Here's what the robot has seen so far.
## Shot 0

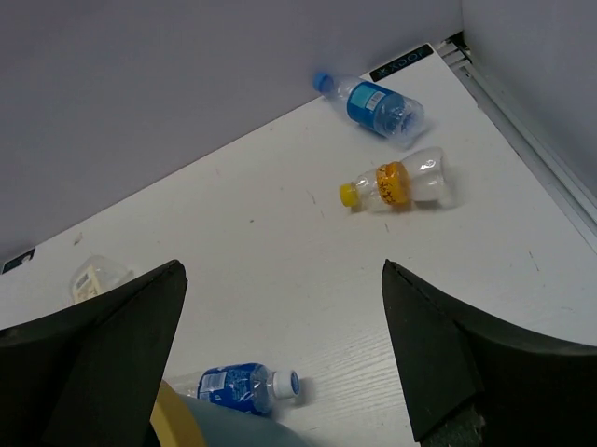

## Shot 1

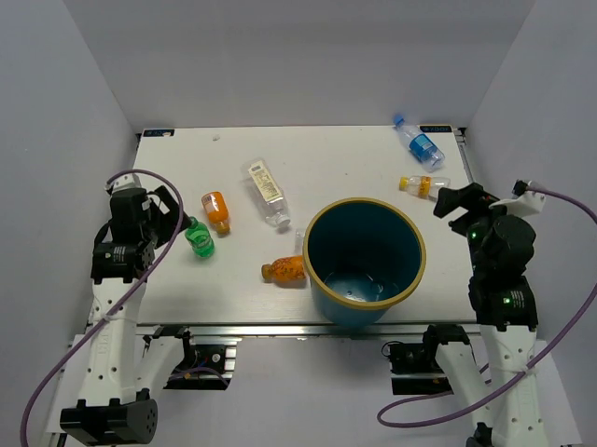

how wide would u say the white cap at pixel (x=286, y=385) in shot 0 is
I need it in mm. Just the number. 30
